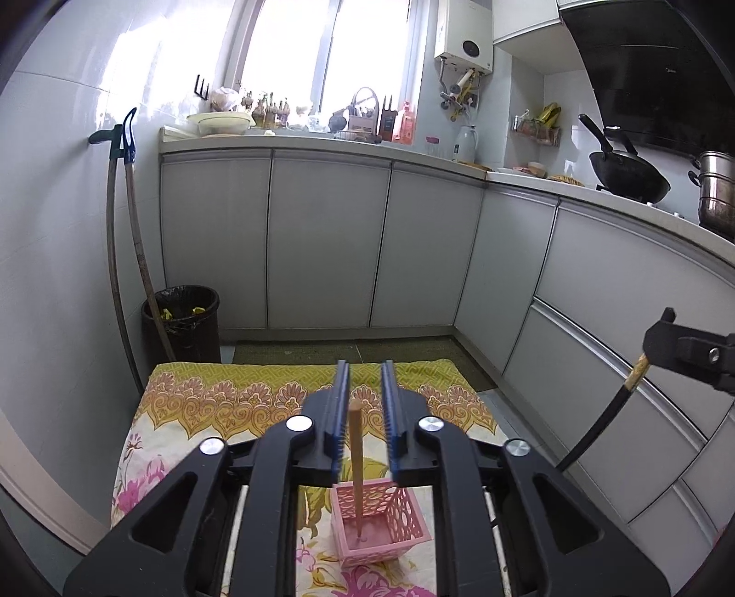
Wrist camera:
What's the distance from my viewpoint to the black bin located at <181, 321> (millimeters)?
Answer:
628 millimeters
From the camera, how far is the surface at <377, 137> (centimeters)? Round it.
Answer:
122 centimeters
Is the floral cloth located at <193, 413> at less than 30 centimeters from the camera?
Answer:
nope
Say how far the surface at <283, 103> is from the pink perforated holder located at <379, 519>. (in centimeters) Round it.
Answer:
165 centimeters
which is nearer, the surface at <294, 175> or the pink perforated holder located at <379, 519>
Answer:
the pink perforated holder located at <379, 519>
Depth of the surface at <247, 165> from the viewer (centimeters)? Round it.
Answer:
77 centimeters
